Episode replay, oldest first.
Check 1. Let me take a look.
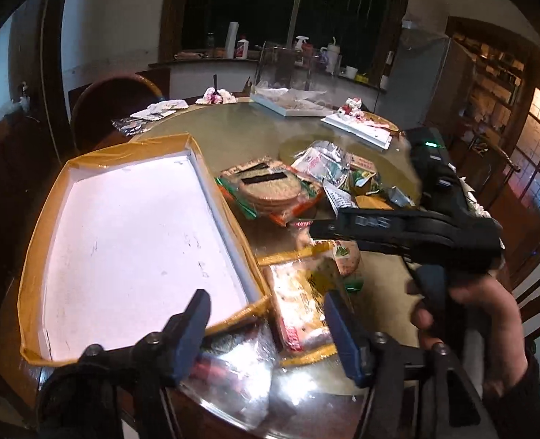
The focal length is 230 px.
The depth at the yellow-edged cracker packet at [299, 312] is 16.8 cm.
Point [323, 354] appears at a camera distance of 15.7 cm.
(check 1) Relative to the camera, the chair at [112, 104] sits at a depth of 112.6 cm.
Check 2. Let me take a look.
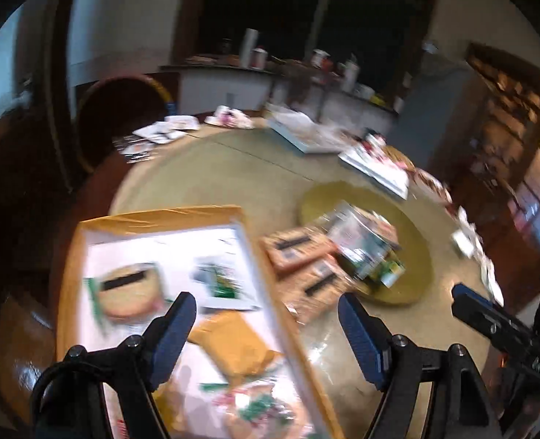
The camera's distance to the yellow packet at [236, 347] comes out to 17.7 cm.
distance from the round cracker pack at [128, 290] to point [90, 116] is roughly 159.7 cm
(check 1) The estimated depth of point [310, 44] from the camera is 131.5 cm.
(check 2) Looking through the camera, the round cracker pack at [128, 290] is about 19.0 cm away.
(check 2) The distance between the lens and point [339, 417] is 18.4 cm.
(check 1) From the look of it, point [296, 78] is 64.6 cm from the camera.
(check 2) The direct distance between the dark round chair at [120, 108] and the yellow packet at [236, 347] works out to 159.7 cm.
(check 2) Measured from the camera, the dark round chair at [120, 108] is 111.7 cm away.
